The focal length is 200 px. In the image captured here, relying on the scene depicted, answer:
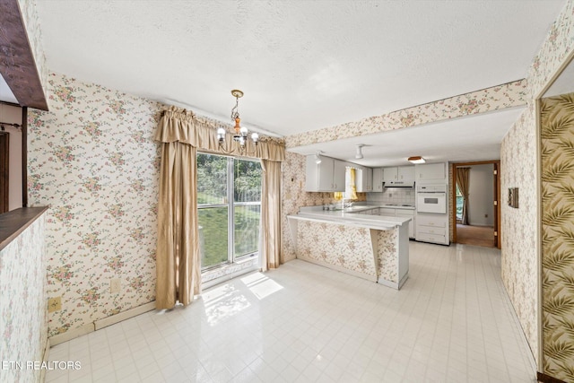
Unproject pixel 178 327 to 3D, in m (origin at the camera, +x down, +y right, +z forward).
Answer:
(1.33, -1.06, 1.99)

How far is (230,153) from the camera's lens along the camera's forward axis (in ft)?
9.47

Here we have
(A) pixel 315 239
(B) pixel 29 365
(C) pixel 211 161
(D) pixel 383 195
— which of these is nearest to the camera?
(B) pixel 29 365

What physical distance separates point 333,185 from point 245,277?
247 centimetres

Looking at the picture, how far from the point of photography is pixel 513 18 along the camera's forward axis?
1151 millimetres

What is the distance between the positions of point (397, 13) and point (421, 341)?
247 cm

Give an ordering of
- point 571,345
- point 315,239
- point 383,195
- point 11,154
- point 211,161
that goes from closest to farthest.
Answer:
1. point 571,345
2. point 11,154
3. point 211,161
4. point 315,239
5. point 383,195

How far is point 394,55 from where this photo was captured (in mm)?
1464

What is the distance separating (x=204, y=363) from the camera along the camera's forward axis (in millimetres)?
1584

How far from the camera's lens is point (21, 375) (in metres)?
0.91

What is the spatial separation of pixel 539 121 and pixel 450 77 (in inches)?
26.9

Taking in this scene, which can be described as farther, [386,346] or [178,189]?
[178,189]

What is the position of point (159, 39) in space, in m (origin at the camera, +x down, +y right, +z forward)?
(-1.00, -0.84, 1.34)

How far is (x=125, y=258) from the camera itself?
6.84 feet

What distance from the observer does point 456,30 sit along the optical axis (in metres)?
1.23

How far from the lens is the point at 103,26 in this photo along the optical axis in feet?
4.09

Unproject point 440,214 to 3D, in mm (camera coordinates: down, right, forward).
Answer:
(554, 3653, 4844)

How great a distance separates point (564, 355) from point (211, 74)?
3296mm

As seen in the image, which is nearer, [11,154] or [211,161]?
[11,154]

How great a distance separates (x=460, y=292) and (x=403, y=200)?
3702mm

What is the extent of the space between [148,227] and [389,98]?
293 cm

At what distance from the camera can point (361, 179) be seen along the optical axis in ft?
19.2
